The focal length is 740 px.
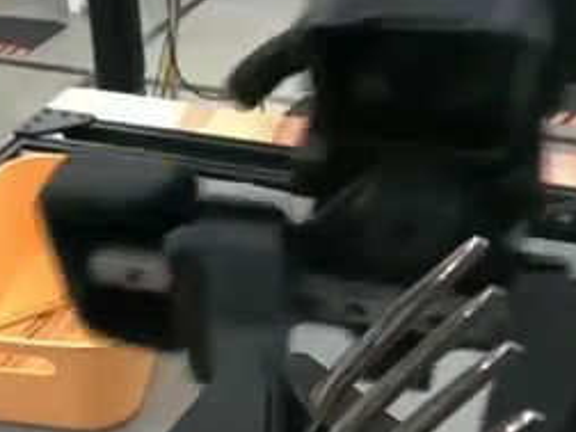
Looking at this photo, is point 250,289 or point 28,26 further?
point 28,26

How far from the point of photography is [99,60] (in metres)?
1.93

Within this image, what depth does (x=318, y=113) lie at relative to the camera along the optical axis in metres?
0.18

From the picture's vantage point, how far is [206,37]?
333.7 centimetres

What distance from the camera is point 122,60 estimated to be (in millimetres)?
1901

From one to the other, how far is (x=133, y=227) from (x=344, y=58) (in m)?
0.06

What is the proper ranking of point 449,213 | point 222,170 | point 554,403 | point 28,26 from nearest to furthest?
point 554,403, point 449,213, point 222,170, point 28,26

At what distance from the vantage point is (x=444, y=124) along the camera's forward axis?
17.0cm

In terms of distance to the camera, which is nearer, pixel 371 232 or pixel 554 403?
pixel 554 403

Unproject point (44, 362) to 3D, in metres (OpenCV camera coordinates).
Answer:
(-0.125, 0.075, 0.366)

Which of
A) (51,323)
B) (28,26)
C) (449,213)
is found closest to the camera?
(449,213)

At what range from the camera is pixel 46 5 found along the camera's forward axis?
12.656 ft

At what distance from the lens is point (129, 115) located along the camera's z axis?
75.9 centimetres

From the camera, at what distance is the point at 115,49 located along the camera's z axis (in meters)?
1.88

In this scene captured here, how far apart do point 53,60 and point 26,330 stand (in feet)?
9.68

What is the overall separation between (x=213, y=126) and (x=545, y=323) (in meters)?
0.62

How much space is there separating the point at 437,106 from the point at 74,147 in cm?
58.5

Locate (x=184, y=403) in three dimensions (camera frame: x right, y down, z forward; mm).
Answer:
(-63, 112, 435)

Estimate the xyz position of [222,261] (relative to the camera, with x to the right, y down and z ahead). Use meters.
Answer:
(-0.015, 0.010, 0.166)

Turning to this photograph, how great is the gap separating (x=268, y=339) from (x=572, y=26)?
89mm

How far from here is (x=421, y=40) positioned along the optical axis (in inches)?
6.01

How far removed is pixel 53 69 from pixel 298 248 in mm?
3161

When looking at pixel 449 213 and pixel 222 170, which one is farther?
pixel 222 170
